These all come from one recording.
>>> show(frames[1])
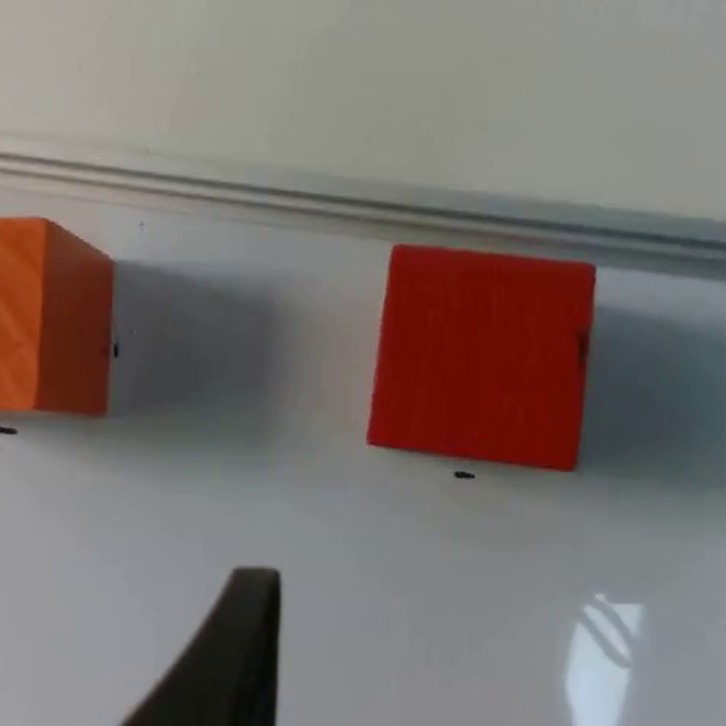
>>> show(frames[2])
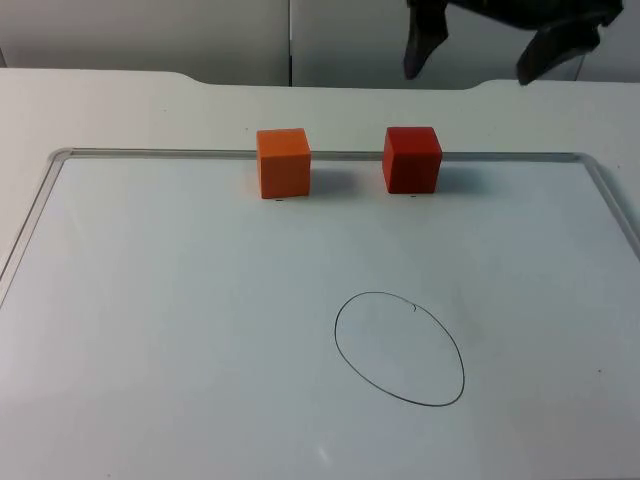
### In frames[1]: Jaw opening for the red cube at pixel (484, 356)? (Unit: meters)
0.045 meters.

